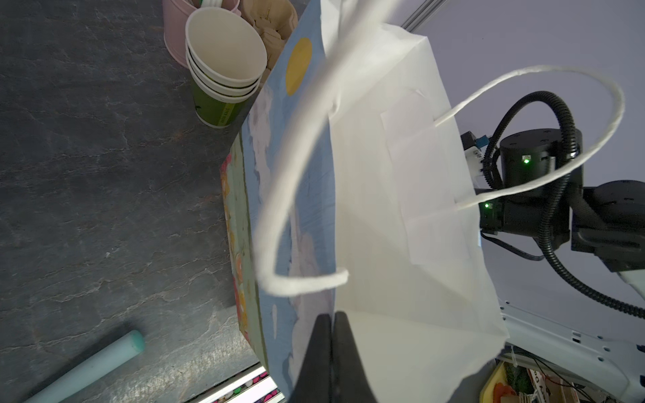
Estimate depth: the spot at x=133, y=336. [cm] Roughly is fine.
around 26 centimetres

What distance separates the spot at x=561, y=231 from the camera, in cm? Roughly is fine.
around 27 centimetres

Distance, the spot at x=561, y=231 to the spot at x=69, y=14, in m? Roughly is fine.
around 0.69 metres

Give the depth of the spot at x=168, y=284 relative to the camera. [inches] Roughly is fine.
around 12 inches

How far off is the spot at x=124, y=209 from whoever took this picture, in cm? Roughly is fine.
around 30 centimetres

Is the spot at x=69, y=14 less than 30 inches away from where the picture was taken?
yes

